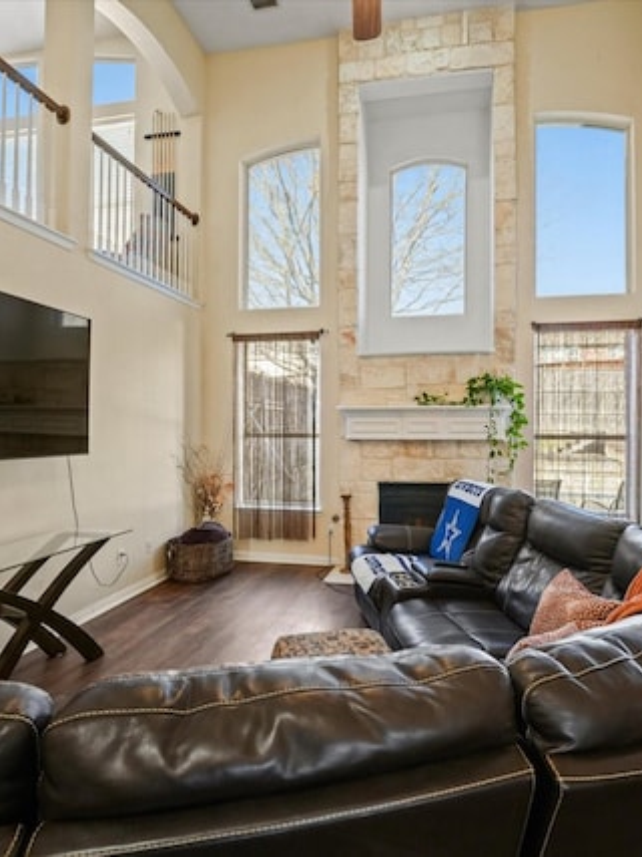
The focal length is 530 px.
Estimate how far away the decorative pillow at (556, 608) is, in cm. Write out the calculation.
Opposite edges: (561, 570), (509, 657)
True span ≈ 32.9 cm
Span in the image = √((561 − 509)² + (657 − 570)²) = 101 px
Distance = focal length × true span / span in the image = 530 × 32.9 / 101 = 172.6 cm
